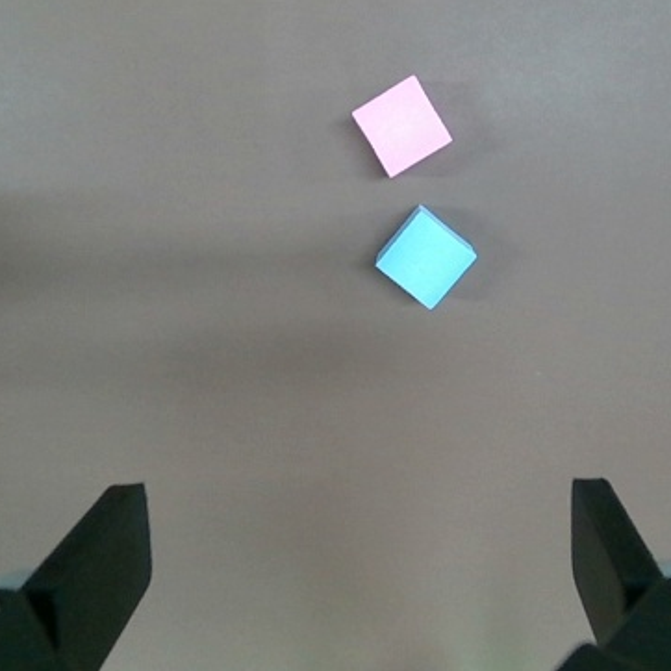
Query: How much jaw opening does the blue block seen at 427,256 require?
Result: 2.5 in
Query: How wide is the pink block seen at 401,126, so I know how far to open the claw?
Result: Maybe 2.2 in.
